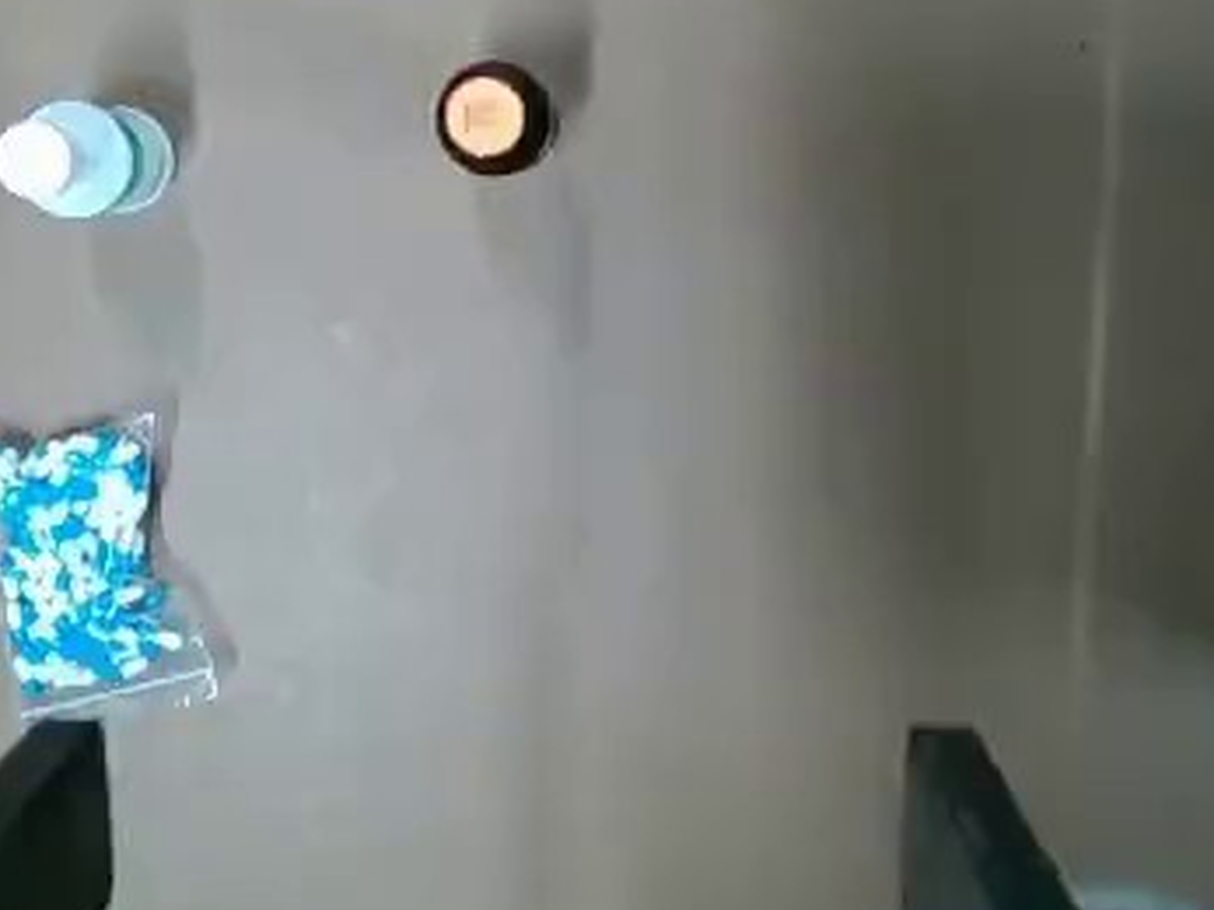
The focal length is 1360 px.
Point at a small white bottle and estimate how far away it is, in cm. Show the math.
Pixel: (78, 162)
Edge pixels: (83, 103), (83, 215)
Span in the image = 215 − 103 = 112 px
Real span ≈ 4.4 cm
Depth = focal length × real span / span in the image = 1360 × 4.4 / 112 = 53.4 cm
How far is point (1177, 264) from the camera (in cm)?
59.6
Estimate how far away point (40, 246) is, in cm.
60.5
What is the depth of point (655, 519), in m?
0.612
